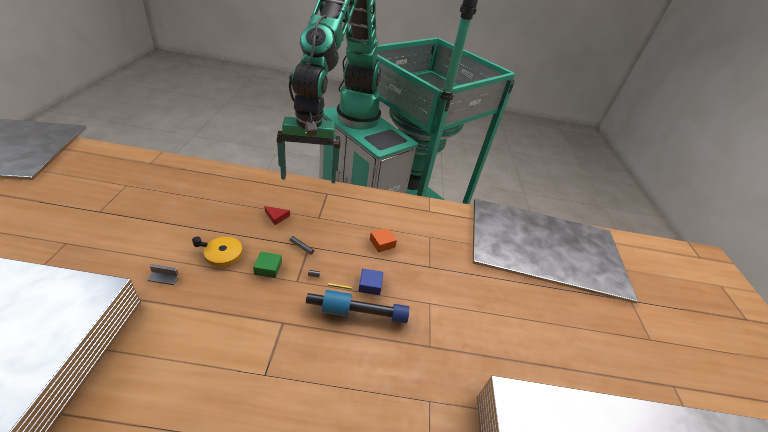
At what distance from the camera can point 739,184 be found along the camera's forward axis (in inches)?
87.26

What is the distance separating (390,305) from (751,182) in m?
2.454

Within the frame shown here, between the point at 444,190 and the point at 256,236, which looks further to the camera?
the point at 444,190

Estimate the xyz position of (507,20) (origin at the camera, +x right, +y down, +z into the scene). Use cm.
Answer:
(107.7, -170.5, 327.9)

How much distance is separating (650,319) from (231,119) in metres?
2.876

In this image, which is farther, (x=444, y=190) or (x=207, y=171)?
(x=444, y=190)

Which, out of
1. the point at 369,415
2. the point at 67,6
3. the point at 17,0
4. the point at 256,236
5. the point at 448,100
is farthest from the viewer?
the point at 67,6

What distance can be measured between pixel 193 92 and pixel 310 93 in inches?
109.91

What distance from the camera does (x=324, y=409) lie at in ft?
2.344

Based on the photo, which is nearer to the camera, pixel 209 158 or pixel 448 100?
pixel 448 100

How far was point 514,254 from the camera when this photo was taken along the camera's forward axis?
3.602 feet

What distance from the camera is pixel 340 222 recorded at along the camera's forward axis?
1111 millimetres

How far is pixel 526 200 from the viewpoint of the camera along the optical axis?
2.662 meters

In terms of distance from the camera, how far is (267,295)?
2.907 ft

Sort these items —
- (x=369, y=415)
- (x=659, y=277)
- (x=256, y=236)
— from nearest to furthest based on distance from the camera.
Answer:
(x=369, y=415) < (x=256, y=236) < (x=659, y=277)

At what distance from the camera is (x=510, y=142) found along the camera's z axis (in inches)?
129.85

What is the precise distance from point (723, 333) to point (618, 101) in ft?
10.464

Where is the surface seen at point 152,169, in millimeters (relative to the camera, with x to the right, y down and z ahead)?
(-720, -145, 1169)

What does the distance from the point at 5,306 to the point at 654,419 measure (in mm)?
1211

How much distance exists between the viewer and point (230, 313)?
837 millimetres

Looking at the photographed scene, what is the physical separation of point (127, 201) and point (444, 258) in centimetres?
90.2

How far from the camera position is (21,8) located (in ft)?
7.767

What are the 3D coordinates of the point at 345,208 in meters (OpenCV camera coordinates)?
(-0.119, -0.023, 1.162)
